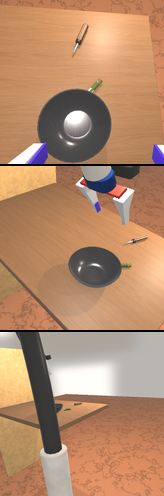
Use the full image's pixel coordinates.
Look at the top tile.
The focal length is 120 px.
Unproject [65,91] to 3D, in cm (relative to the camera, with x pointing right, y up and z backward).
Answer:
(-3.7, -2.5, -30.9)

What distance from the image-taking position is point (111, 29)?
42.7cm

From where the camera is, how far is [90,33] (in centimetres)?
42.6

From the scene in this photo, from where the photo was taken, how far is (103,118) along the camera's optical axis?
302mm

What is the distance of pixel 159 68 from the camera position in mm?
1163

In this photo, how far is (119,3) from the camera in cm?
145.5

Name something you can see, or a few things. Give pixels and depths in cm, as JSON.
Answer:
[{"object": "battery", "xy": [95, 85], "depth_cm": 34.8}, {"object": "screwdriver", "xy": [81, 35], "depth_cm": 40.2}, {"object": "bowl", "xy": [74, 125], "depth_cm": 32.4}]

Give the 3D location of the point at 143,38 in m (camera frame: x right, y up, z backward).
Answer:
(0.209, 0.147, -0.411)

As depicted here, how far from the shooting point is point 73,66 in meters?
0.388

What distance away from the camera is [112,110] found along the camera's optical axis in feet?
1.096

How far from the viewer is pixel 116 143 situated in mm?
302
